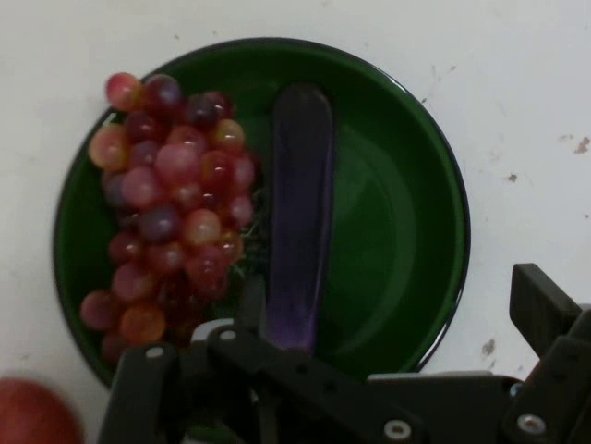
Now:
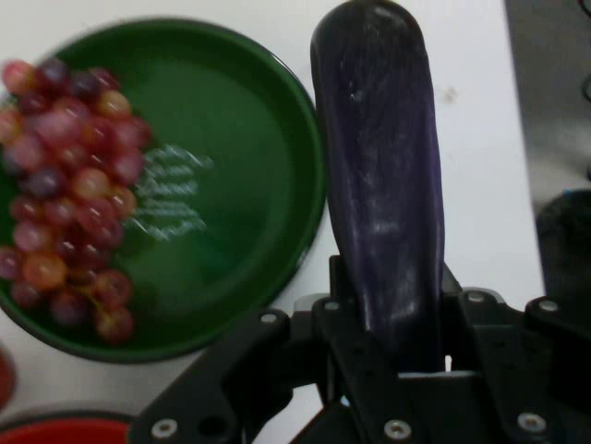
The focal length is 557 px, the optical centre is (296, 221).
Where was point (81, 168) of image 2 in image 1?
[194, 209]
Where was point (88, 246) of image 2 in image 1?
[190, 298]
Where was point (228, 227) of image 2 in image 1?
[344, 284]
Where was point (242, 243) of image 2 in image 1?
[360, 305]
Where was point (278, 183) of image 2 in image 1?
[404, 238]
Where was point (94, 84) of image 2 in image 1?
[211, 112]
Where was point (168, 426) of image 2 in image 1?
on the gripper
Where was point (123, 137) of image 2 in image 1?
[240, 175]
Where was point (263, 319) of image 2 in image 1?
on the gripper
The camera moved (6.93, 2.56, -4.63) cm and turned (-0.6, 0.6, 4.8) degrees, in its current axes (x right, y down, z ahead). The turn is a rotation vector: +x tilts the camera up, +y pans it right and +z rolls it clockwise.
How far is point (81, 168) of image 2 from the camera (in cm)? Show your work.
In image 1: (194, 209)
Lens distortion: small
Without the rotation = (194, 209) rotated by (0.6, -0.6, -4.8) degrees = (187, 212)
Disparity in x = 187 - 81 = 106 px
Pixels from centre = 187 - 296 = -109 px
Depth = (focal length * move right - pixels from centre * move ahead) / disparity = (557 * 6.93 - (-109) * (-4.63)) / 106 = (3860.01 - 504.67) / 106 = 3355.34 / 106 = 31.7 cm
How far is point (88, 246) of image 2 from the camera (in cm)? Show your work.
In image 1: (190, 298)
Lens distortion: small
Without the rotation = (190, 298) rotated by (0.6, -0.6, -4.8) degrees = (191, 301)
Disparity in x = 191 - 88 = 103 px
Pixels from centre = 191 - 296 = -105 px
Depth = (focal length * move right - pixels from centre * move ahead) / disparity = (557 * 6.93 - (-105) * (-4.63)) / 103 = (3860.01 - 486.15) / 103 = 3373.86 / 103 = 32.8 cm
